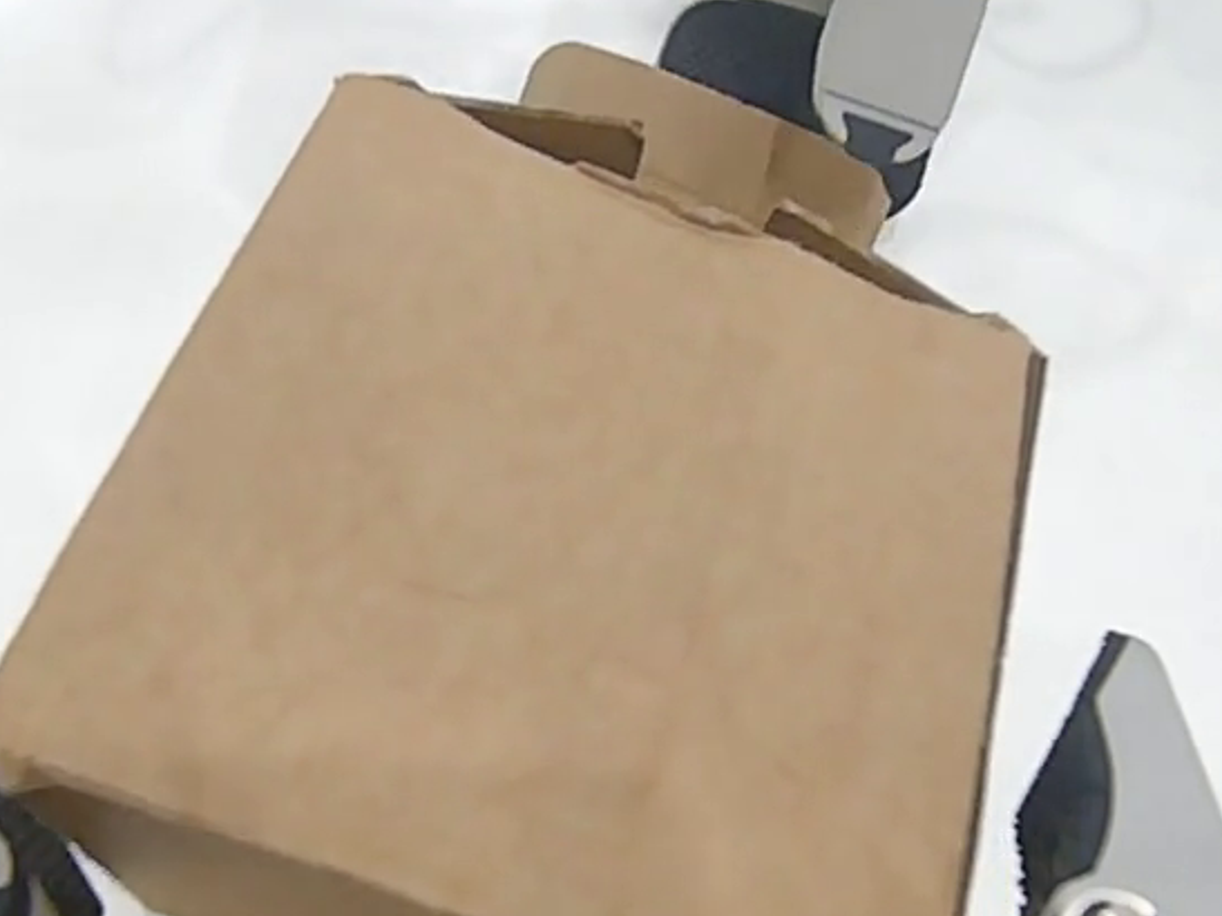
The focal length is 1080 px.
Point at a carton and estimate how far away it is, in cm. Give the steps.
Position in the image: (546, 608)
Edges: (150, 400), (994, 698)
Size in the image = √((994 - 150)² + (698 - 400)²) = 895 px
Real size ≈ 8.0 cm
Depth = focal length × real size / size in the image = 1080 × 8.0 / 895 = 9.7 cm
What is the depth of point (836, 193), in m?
0.192
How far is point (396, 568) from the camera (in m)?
0.091
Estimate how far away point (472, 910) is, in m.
0.081
